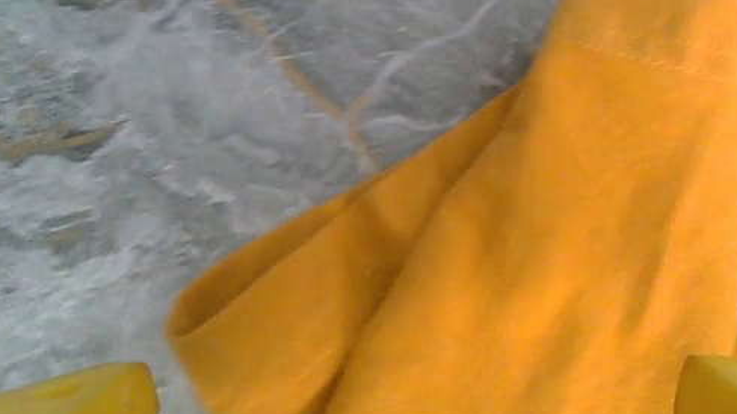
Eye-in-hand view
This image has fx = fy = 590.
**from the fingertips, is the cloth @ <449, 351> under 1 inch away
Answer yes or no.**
no

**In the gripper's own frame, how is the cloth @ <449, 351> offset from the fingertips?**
right by 0.8 cm, down by 2.1 cm, forward by 3.2 cm

